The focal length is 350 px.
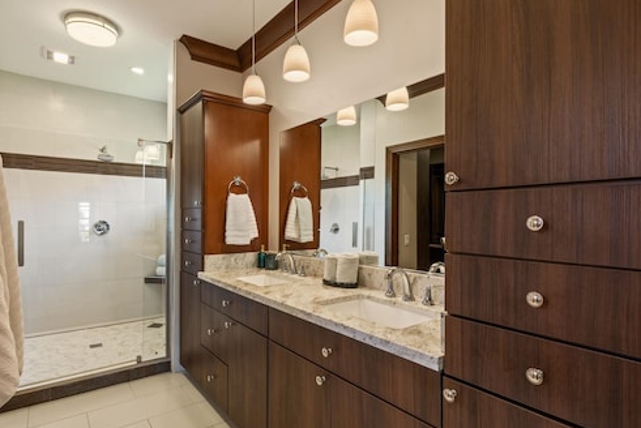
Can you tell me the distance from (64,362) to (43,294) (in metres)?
1.03

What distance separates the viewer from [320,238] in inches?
90.2

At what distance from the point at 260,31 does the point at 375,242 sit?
1.84 meters

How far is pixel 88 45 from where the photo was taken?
106 inches

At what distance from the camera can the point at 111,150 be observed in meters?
3.74

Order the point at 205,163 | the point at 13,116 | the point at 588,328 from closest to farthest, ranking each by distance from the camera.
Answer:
the point at 588,328
the point at 205,163
the point at 13,116

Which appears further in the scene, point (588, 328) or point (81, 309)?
point (81, 309)

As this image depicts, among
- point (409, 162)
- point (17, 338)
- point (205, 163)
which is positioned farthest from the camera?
point (205, 163)

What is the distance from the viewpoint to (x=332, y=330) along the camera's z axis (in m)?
1.29

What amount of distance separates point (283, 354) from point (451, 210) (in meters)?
0.99

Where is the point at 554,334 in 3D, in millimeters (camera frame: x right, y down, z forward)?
(493, 258, 784)

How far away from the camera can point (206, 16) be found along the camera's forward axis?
7.98ft

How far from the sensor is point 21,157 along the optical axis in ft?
10.7

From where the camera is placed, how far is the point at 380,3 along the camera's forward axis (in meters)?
1.87

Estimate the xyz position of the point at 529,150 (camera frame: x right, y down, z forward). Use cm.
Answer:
(46, -14, 83)

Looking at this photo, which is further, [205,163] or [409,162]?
[205,163]

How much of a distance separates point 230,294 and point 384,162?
1.13 meters

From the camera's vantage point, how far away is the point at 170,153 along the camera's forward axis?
2.91m

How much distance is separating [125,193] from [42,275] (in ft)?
3.86

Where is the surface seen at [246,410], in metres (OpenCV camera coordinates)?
(-0.40, 1.04, 1.80)

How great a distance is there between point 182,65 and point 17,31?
1269mm

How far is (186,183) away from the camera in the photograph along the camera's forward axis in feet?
8.95

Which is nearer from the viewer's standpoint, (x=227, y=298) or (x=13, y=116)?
(x=227, y=298)
